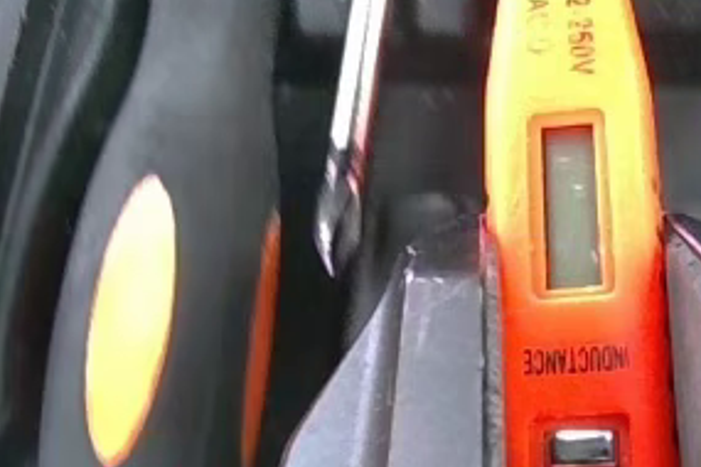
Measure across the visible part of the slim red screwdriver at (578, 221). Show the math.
Physical size ≈ 1.7 cm
Opposite edges: (488, 225), (663, 219)
Size in the image = √((663 - 488)² + (225 - 219)²) = 175 px
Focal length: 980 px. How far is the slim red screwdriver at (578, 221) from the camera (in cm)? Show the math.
Distance = focal length × physical size / size in the image = 980 × 1.7 / 175 = 9.5 cm
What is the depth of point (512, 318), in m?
0.090
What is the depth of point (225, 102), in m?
0.118
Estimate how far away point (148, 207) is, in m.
0.112
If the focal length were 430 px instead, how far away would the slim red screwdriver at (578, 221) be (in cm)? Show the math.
Distance = focal length × physical size / size in the image = 430 × 1.7 / 175 = 4.2 cm
